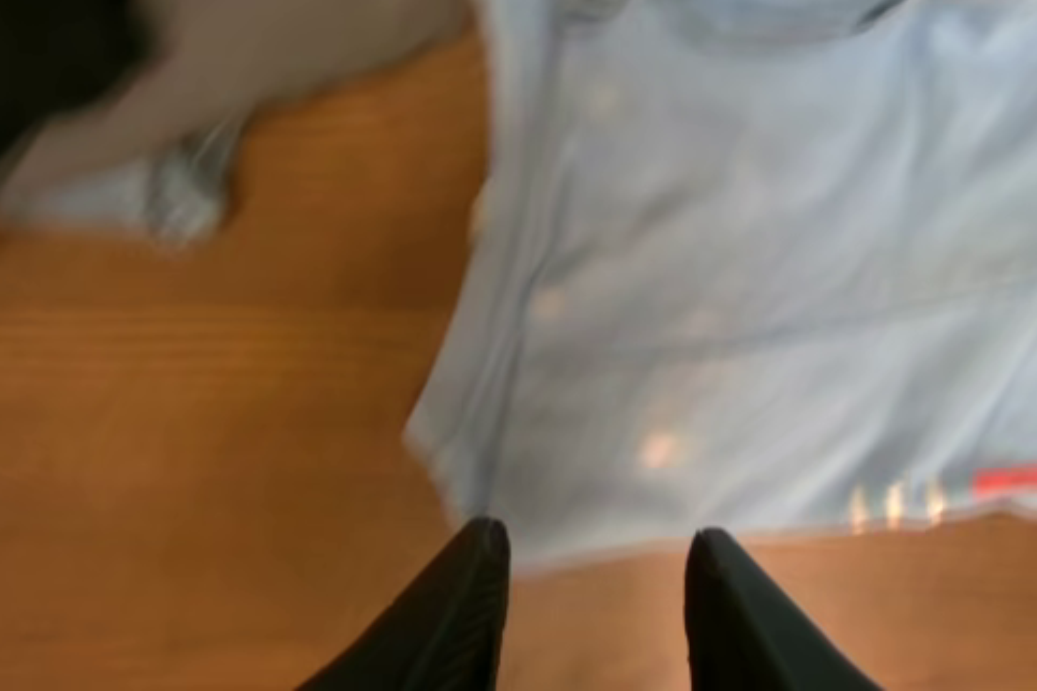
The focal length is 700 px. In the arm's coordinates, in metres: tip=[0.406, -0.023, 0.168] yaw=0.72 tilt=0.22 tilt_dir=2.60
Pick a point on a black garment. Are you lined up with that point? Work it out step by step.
Black garment: at (28, 35)
Going straight down, the gripper lands at: (632, 285)
Gap right in the image ≈ -0.150 m
Gap up in the image ≈ 0.078 m
Image right, in the arm's axes = (cos(yaw), sin(yaw)) = (cos(0.72), sin(0.72)) = (0.752, 0.659)
Image up, in the arm's axes = (-sin(yaw), cos(yaw)) = (-0.659, 0.752)
Move = gap right * image right + gap up * image up = -0.150 * (0.752, 0.659) + 0.078 * (-0.659, 0.752) = (-0.164, -0.040) m
Target = tip + move = (0.406, -0.023) + (-0.164, -0.040) = (0.242, -0.063) m
Length of the move = sqrt((-0.164)^2 + (-0.040)^2) = 0.169 m
Lined up (within 0.02 m)? 0.169 >= 0.02, so no
